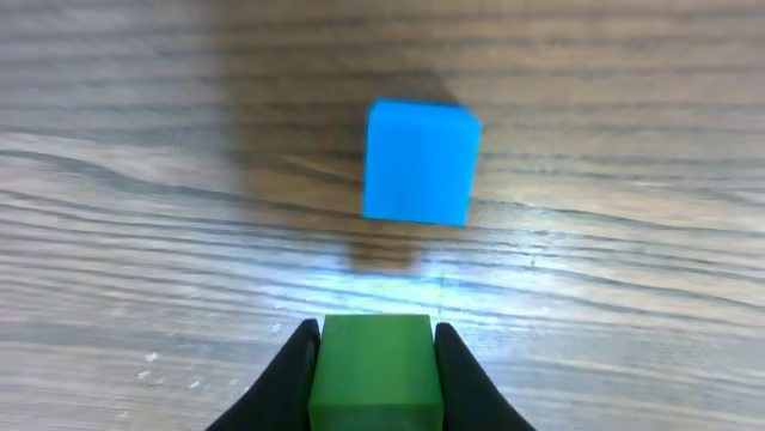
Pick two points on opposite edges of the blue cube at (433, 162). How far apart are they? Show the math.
True size ≈ 2.8 cm
Edge pixels: (364, 157), (475, 166)
Size in the image = √((475 − 364)² + (166 − 157)²) = 111 px
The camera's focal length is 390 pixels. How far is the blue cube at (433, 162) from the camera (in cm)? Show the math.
Depth = focal length × true size / size in the image = 390 × 2.8 / 111 = 9.8 cm
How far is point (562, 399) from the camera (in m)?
0.157
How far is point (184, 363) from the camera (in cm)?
15.5
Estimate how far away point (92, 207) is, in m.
0.132
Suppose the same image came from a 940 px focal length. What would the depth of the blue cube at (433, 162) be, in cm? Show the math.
Depth = focal length × true size / size in the image = 940 × 2.8 / 111 = 23.7 cm
